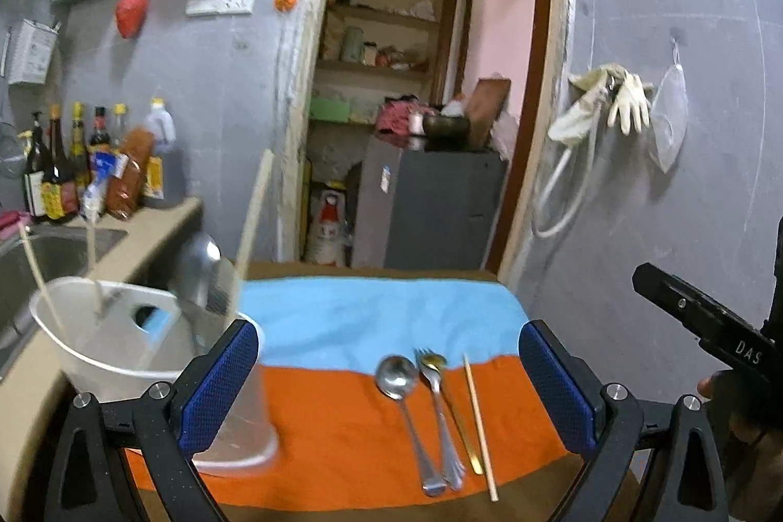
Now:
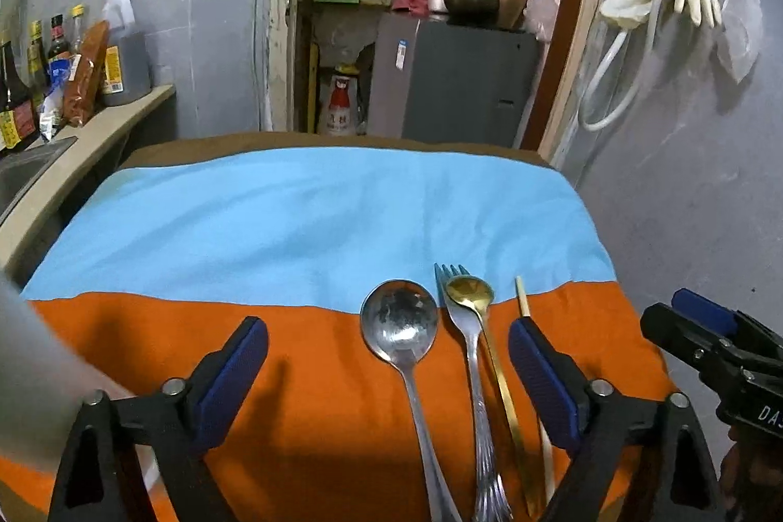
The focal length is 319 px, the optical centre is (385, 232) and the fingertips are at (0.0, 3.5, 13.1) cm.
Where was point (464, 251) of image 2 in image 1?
[432, 340]
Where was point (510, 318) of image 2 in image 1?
[459, 376]
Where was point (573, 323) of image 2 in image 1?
[502, 379]
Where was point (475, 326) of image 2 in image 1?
[438, 379]
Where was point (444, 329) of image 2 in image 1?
[420, 381]
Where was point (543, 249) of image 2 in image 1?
[483, 337]
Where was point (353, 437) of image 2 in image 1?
[378, 432]
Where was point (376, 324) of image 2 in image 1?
[384, 378]
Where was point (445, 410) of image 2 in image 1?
[423, 421]
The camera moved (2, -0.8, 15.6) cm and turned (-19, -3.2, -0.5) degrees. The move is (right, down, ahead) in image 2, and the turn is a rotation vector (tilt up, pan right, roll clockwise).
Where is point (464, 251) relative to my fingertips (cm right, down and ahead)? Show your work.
In image 1: (432, 340)
Lens distortion: too large to triangulate
Depth ≈ 22.1 cm
Right of the camera ≈ 5.7 cm
Down from the camera ≈ 1.4 cm
From the fingertips = (right, down, depth) − fingertips = (5.7, 1.4, 22.1) − (0.0, 3.5, 13.1) = (5.7, -2.1, 9.0) cm
Between the fingers? no
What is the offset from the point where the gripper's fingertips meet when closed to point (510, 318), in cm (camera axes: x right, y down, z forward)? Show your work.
In image 1: (459, 376)
Lens distortion: too large to triangulate
Depth ≈ 18.8 cm
Right of the camera ≈ 8.0 cm
Down from the camera ≈ 5.5 cm
From the fingertips = (right, down, depth) − fingertips = (8.0, 5.5, 18.8) − (0.0, 3.5, 13.1) = (8.0, 2.0, 5.7) cm
Between the fingers? no
